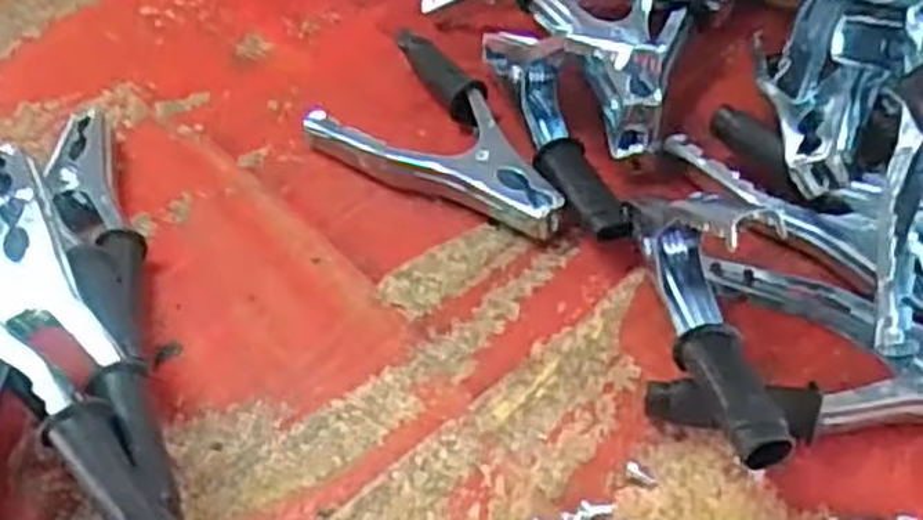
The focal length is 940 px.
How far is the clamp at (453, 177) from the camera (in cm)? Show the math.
Edge pixels: (312, 110), (556, 232)
True size ≈ 13.0 cm
Apparent size = √((556 − 312)² + (232 − 110)²) = 273 px
Distance from the camera = focal length × true size ÷ apparent size = 940 × 13.0 ÷ 273 = 44.8 cm
